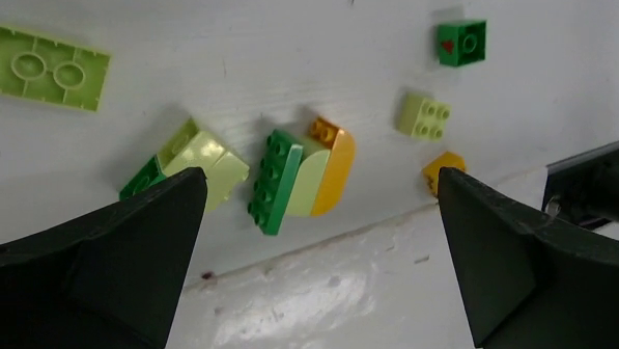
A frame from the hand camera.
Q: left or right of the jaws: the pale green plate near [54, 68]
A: Left
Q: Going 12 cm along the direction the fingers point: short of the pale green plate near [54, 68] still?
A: No
